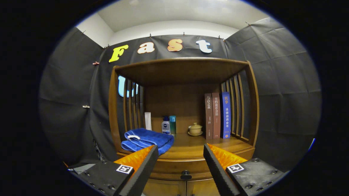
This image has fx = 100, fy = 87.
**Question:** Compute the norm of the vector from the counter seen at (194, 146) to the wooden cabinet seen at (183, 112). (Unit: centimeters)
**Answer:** approximately 27.8 centimeters

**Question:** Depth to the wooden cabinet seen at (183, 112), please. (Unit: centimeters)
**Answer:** approximately 61.1 centimeters

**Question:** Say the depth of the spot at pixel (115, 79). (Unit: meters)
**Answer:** approximately 0.336 meters

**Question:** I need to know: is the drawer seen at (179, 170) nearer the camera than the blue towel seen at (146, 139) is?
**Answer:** yes

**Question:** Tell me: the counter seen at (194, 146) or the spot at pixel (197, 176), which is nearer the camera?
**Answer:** the spot at pixel (197, 176)

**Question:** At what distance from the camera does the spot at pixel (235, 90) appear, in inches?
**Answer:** approximately 16.6 inches

